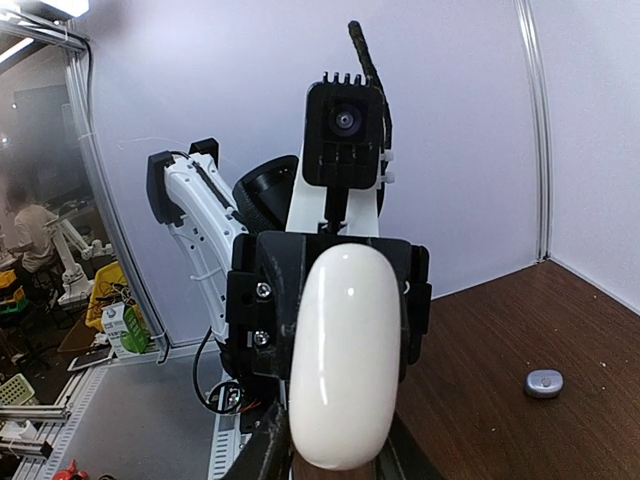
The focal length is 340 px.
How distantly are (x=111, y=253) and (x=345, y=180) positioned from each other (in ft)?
4.01

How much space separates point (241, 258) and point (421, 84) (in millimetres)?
626

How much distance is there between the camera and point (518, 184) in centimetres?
74.2

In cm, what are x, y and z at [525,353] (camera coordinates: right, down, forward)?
(35.1, 20.2, 49.8)

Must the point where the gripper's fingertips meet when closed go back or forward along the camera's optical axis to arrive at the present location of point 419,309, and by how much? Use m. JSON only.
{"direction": "forward", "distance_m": 0.073}

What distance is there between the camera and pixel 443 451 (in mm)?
377

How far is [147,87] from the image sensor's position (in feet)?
1.84

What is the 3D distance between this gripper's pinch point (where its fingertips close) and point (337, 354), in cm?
4.4

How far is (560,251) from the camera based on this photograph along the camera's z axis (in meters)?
0.74

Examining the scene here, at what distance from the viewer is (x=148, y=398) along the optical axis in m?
0.57

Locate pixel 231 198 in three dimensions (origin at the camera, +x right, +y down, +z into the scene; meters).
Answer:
(-0.100, -0.042, 0.352)

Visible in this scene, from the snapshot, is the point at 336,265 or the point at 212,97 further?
the point at 212,97

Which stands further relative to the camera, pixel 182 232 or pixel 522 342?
pixel 522 342

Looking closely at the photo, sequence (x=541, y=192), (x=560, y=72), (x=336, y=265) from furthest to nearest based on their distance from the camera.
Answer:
(x=541, y=192)
(x=560, y=72)
(x=336, y=265)

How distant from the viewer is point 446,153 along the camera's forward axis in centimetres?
69.1

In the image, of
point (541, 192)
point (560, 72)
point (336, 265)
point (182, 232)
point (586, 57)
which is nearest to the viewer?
point (336, 265)

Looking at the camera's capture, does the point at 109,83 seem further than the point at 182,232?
Yes

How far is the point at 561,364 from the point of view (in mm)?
445

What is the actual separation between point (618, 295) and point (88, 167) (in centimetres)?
117.4

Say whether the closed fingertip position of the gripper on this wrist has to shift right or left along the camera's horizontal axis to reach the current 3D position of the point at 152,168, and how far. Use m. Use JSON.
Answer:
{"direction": "left", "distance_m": 0.212}

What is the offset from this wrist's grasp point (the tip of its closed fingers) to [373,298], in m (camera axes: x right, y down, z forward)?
(0.008, -0.042, -0.024)

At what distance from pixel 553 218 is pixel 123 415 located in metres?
1.10

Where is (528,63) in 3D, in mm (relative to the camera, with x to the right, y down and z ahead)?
(495, -423, 646)

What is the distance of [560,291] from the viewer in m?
0.62

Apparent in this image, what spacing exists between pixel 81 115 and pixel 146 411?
0.61 meters

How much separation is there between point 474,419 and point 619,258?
485 mm

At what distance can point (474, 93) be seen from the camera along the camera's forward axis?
657 mm
